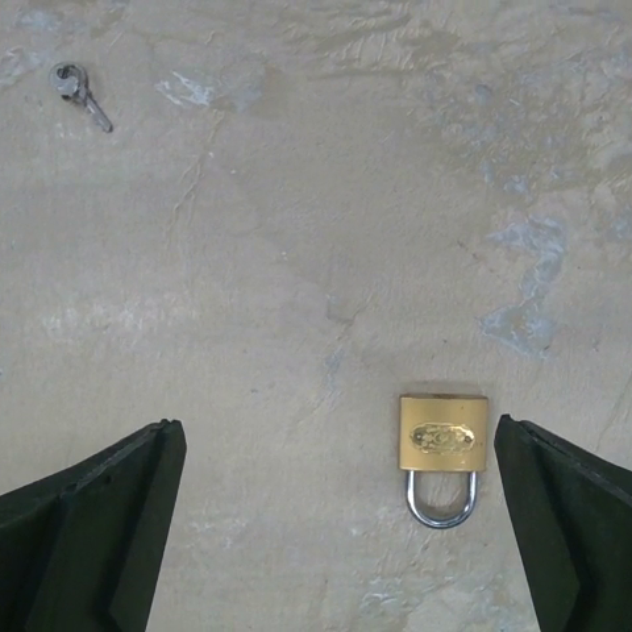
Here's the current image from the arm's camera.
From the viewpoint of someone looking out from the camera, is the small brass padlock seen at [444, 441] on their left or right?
Right.
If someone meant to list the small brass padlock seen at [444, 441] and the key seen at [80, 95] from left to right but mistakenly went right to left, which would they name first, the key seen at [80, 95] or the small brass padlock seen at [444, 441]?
The small brass padlock.
